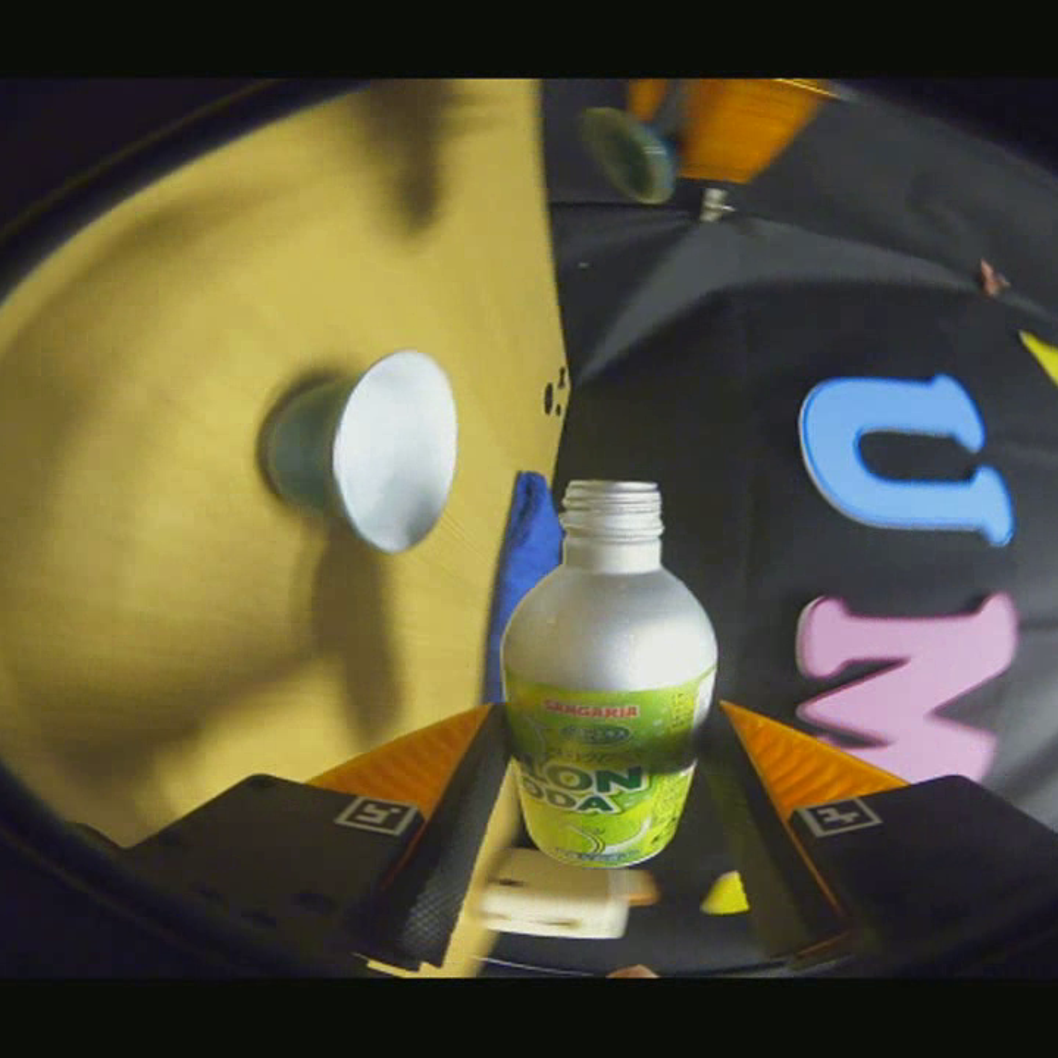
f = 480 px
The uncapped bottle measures 0.056 m across.
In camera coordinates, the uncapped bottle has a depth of 0.113 m.
